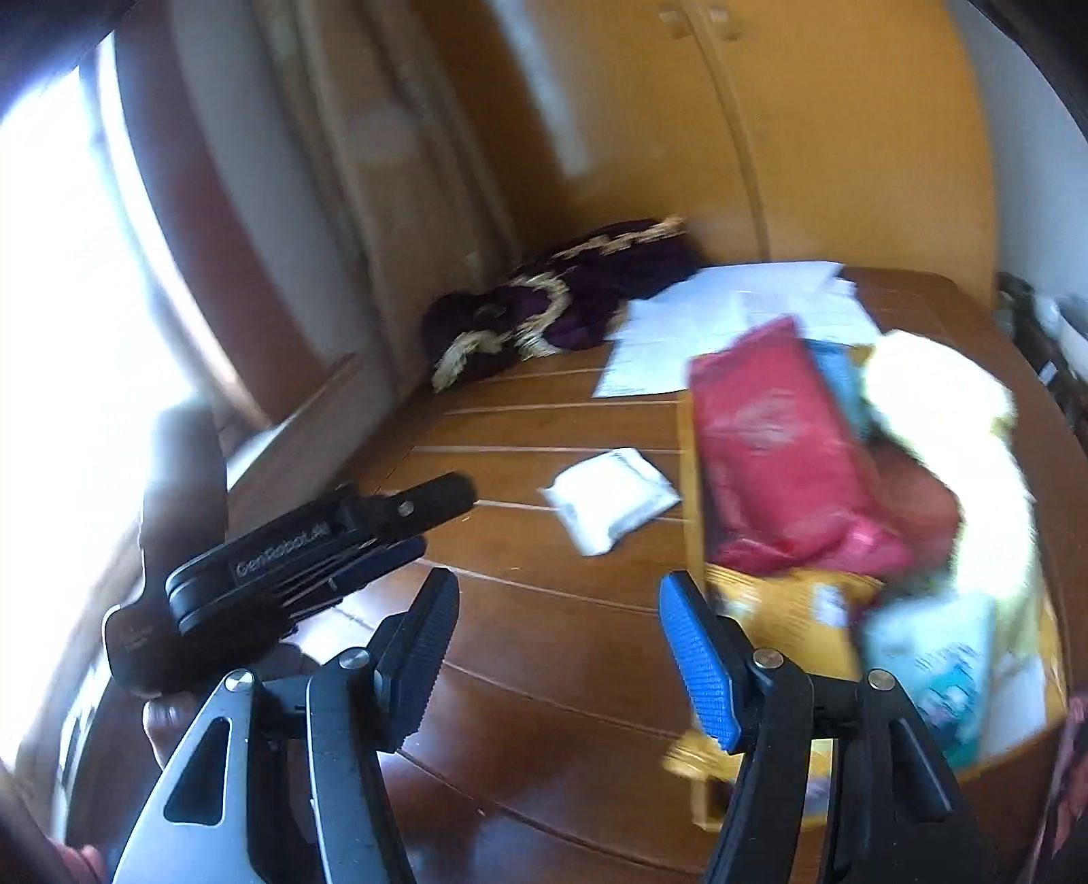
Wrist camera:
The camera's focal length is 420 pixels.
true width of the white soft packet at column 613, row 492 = 7.4 cm
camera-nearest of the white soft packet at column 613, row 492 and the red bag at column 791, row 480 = the red bag
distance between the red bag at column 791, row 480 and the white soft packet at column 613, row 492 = 13.4 cm
